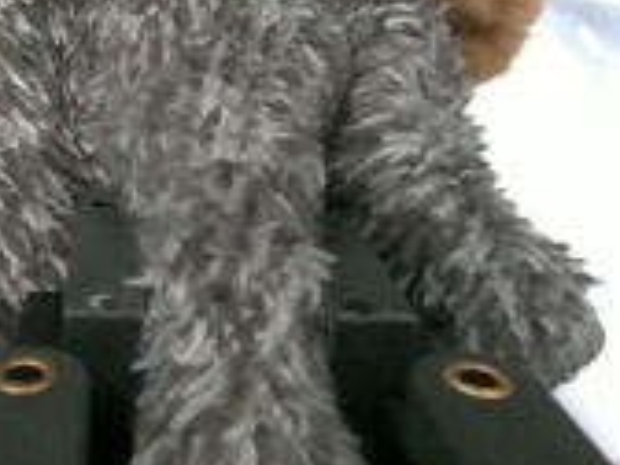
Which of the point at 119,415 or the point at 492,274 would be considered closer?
the point at 119,415

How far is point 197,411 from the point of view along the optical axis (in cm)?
7.0

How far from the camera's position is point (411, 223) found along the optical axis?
0.326 feet

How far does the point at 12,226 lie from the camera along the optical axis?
89mm

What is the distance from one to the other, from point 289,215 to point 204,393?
0.021 m

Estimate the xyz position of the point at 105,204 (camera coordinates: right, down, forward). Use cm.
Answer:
(-2.4, -0.3, 9.1)

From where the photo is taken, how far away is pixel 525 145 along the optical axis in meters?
0.301

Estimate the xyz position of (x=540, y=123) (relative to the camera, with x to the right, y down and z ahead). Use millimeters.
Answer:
(79, -39, 307)

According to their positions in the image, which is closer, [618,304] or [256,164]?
[256,164]

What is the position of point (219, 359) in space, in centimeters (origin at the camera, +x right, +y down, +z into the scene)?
(-0.8, 1.1, 7.2)

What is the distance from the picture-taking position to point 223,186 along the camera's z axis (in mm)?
82

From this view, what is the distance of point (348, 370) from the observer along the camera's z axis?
0.263ft

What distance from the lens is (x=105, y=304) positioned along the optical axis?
77 millimetres

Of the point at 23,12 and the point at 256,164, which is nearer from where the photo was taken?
the point at 256,164

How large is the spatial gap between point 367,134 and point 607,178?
214mm

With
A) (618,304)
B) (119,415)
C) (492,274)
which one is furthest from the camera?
(618,304)

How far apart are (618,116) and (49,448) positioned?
0.944ft

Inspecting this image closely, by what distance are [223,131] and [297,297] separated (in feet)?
0.067

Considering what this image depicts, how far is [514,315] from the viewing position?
9.7 centimetres

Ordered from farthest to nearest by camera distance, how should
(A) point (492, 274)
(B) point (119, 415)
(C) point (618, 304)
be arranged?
(C) point (618, 304)
(A) point (492, 274)
(B) point (119, 415)

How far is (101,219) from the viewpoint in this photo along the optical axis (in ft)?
0.290

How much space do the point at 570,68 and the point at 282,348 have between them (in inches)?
10.97
